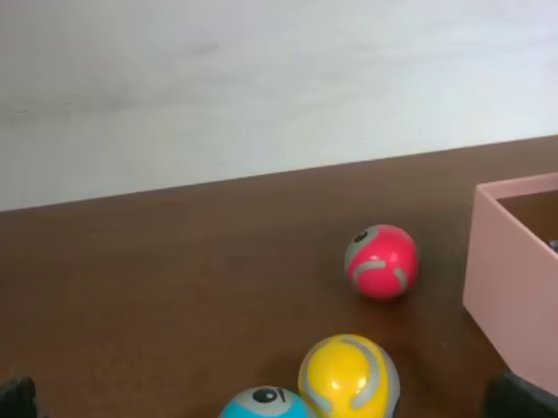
<question>Cropping away the half of the image with the red ball located at x=380, y=258, which half would be kept, right or left?</question>
<answer>left</answer>
<question>Suppose a robot drags the red ball located at x=380, y=258 a little to the right. Relative to the image, is that away from the centre or toward the centre?</question>
<answer>away from the centre</answer>
